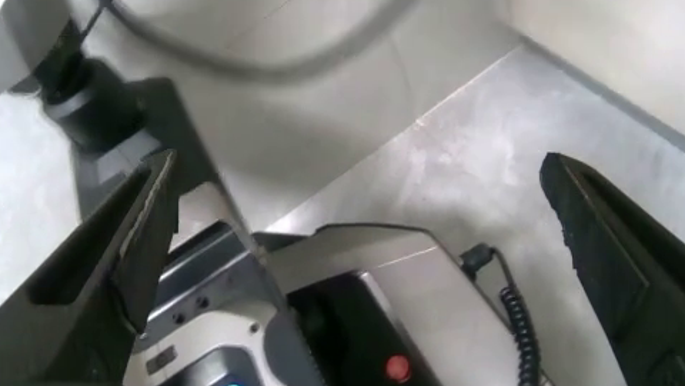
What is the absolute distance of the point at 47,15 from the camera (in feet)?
1.600

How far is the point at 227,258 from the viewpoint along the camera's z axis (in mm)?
590

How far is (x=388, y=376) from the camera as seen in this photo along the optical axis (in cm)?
75.5

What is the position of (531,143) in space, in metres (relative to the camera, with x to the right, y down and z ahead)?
(0.344, -0.090, 0.855)

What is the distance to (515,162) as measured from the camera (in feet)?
2.800

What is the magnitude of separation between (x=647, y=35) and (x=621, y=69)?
0.082 metres

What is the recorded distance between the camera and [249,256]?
0.610 m

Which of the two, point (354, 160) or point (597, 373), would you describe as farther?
point (354, 160)

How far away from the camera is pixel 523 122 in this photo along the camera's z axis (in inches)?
34.57

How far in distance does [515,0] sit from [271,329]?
2.118ft

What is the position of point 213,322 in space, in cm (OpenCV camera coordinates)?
(-16.4, 16.4, 59.6)

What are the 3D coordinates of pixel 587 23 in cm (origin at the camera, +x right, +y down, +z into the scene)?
(34.0, -23.5, 64.7)

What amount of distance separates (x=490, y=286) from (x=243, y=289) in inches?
16.47

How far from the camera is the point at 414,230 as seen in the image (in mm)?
834

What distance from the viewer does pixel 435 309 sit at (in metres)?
0.787

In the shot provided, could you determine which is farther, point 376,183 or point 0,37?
point 376,183

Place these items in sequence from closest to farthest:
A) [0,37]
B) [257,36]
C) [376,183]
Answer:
[0,37], [257,36], [376,183]

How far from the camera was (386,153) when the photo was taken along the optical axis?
3.229 ft

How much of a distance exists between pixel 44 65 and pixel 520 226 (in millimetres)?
729

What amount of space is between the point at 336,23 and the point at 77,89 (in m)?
0.377

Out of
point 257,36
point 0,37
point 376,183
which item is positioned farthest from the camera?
point 376,183

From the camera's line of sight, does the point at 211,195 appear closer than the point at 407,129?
Yes

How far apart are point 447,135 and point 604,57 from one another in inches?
12.98
